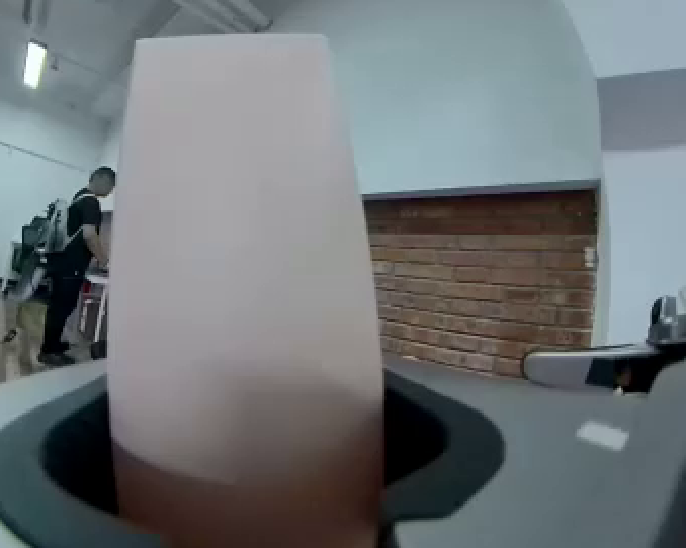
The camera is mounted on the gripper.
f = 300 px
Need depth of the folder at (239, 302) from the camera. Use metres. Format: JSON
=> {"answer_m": 0.073}
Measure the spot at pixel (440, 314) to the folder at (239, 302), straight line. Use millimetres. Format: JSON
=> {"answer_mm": 1198}
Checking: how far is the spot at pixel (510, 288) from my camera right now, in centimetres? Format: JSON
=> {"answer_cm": 108.2}
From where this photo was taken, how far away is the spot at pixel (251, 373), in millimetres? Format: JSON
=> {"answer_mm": 75}
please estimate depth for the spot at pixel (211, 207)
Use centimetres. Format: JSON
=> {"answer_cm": 7.1}
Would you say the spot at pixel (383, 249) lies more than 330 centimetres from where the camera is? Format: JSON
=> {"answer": false}
